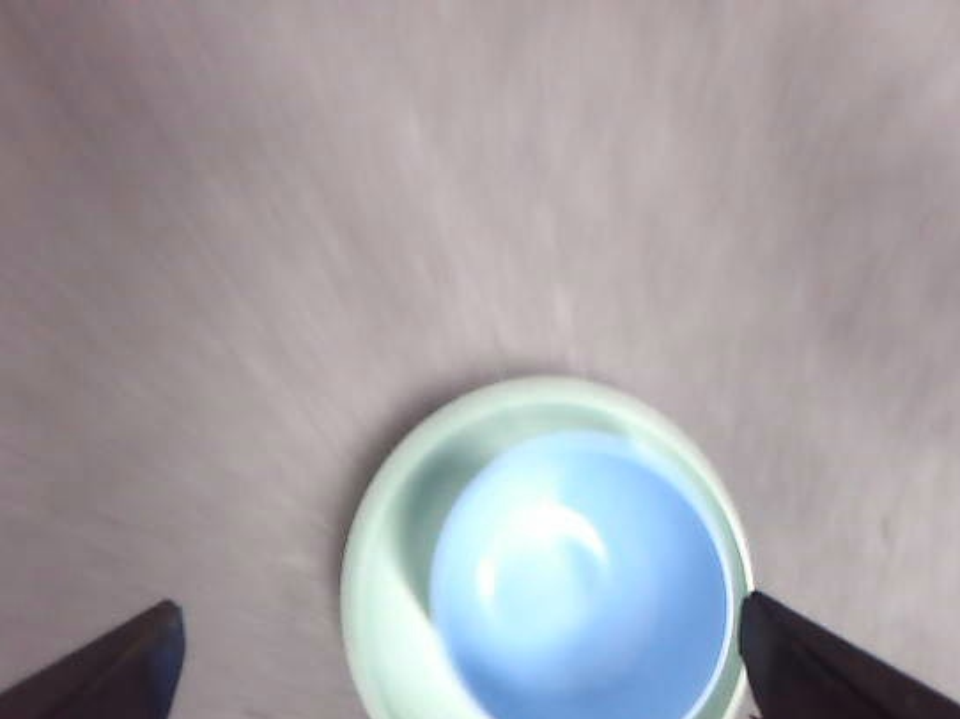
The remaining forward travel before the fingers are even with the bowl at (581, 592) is 23.9 centimeters.
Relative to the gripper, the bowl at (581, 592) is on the right.
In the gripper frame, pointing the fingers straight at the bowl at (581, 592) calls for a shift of 5.7 centimeters to the right and 14.6 centimeters down.
